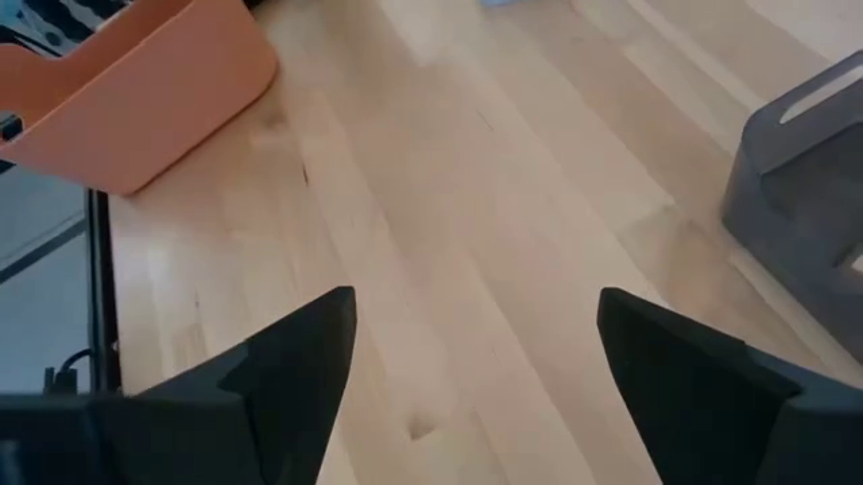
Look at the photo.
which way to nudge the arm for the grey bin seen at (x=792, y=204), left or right Right.
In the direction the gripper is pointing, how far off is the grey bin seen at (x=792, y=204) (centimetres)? 11.4 centimetres.
